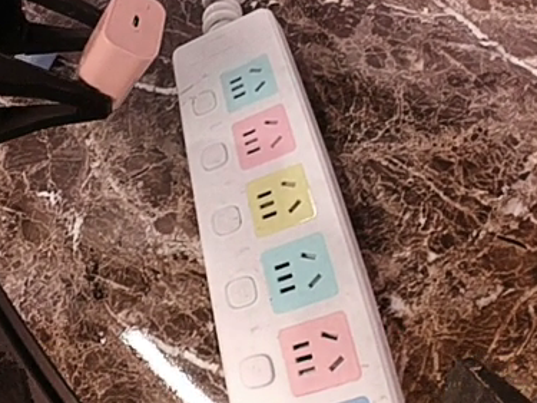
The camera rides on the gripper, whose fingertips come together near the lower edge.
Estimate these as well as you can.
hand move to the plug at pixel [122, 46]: 50 mm to the left / 35 mm up / 142 mm forward
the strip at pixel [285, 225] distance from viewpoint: 248 mm
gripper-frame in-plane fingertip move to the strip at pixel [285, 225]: 25 mm to the right / 59 mm down
